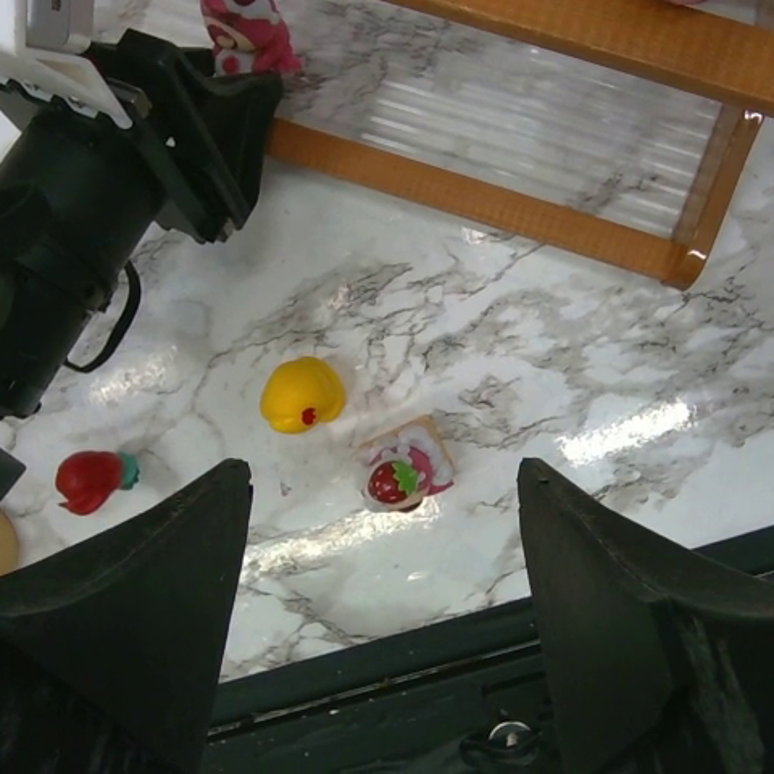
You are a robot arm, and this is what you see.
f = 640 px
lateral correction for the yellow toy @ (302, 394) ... left
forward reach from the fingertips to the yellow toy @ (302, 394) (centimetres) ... 12.8
